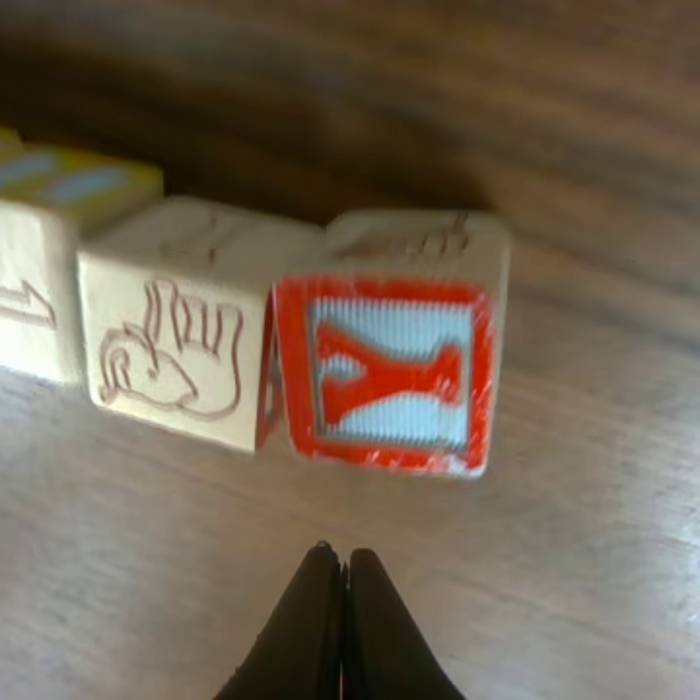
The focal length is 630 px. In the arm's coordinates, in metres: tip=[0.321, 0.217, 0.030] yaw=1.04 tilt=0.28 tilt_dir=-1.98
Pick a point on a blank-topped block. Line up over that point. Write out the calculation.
Blank-topped block: at (181, 271)
Spot straight below the gripper: (391, 436)
Gap right in the picture ≈ -0.027 m
Gap up in the picture ≈ 0.043 m
Picture right, in the arm's axes = (cos(yaw), sin(yaw)) = (cos(1.04), sin(1.04)) = (0.506, 0.862)
Picture up, in the arm's axes = (-sin(yaw), cos(yaw)) = (-0.862, 0.506)
Move = gap right × picture right + gap up × picture up = -0.027 × (0.506, 0.862) + 0.043 × (-0.862, 0.506) = (-0.051, -0.002) m
New position = tip + move = (0.321, 0.217) + (-0.051, -0.002) = (0.270, 0.215) m
Distance to move = √((-0.051)² + (-0.002)²) = 0.051 m
Lined up to begin with (within 0.02 m)? 0.051 ≥ 0.02, so no
